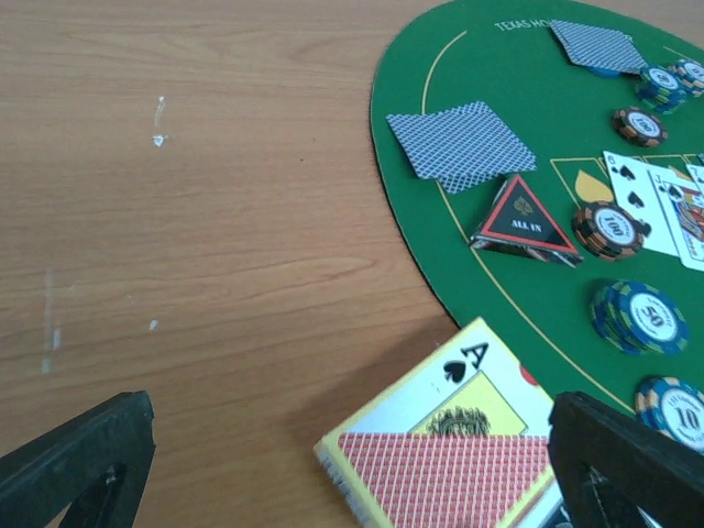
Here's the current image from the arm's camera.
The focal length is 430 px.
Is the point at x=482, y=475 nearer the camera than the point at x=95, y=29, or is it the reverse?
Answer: The point at x=482, y=475.
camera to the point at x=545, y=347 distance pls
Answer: About 8.6 inches.
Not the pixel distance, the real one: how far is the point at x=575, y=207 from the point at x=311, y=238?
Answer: About 7.0 inches.
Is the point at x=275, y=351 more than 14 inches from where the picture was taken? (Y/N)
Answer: N.
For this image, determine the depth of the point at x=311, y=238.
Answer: About 8.7 inches.
